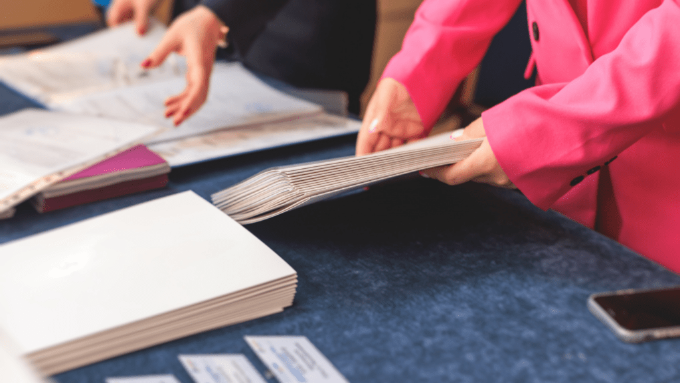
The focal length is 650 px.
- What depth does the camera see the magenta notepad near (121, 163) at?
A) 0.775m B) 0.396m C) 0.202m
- A
